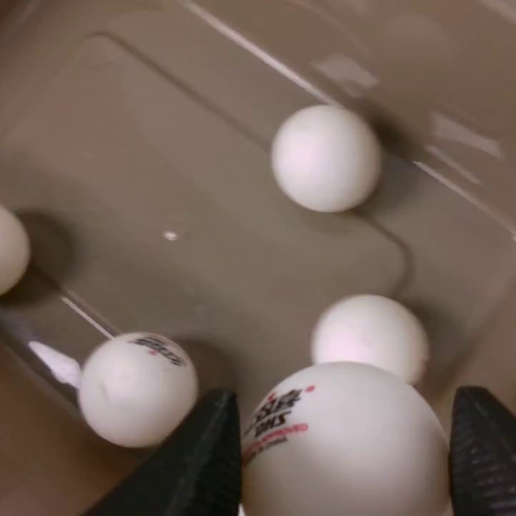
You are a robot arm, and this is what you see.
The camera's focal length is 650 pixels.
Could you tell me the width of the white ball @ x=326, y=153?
around 1.7 inches
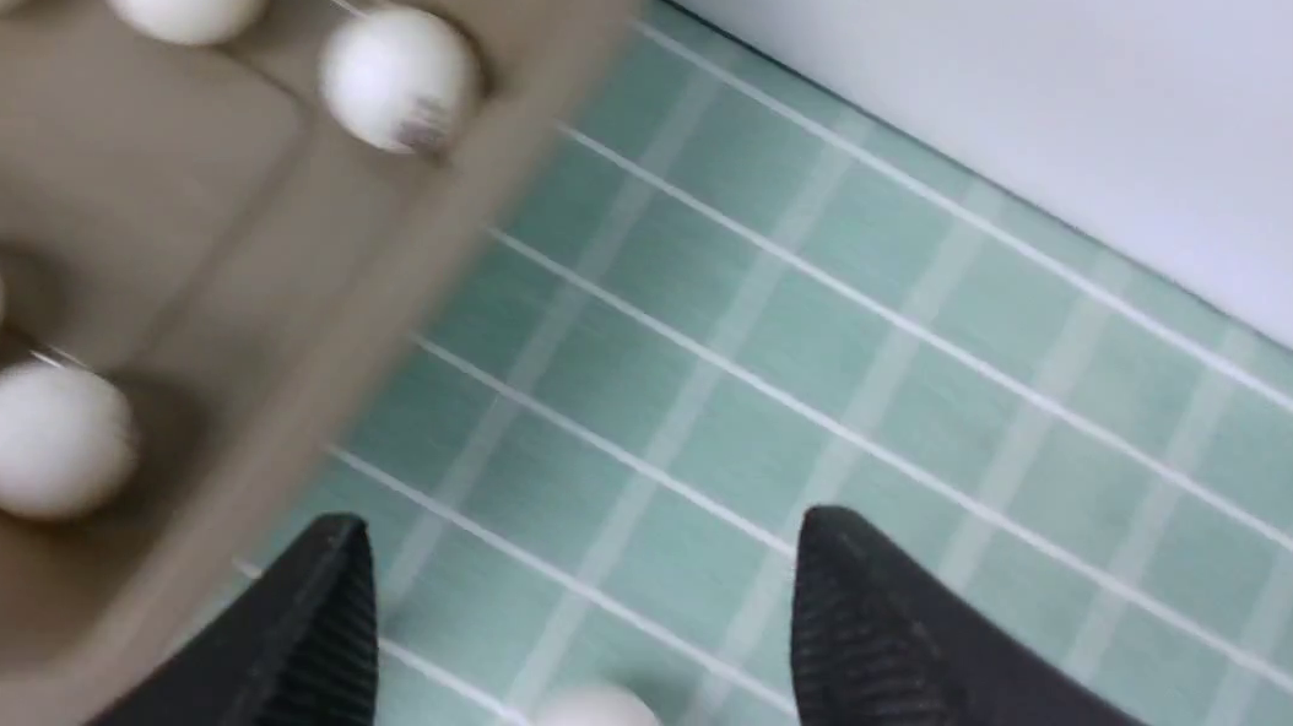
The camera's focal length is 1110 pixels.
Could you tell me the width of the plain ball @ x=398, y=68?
around 1.7 inches
